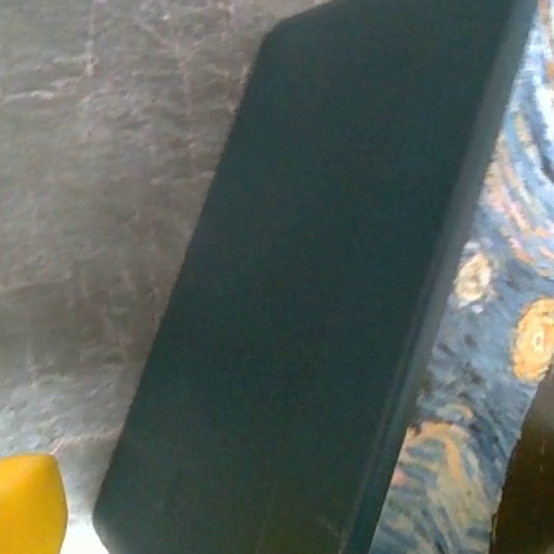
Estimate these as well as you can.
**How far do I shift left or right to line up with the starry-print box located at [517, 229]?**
About 2.4 cm right.

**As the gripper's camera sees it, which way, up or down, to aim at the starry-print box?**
Move up in the image.

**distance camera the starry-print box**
I'd say 7.8 cm.

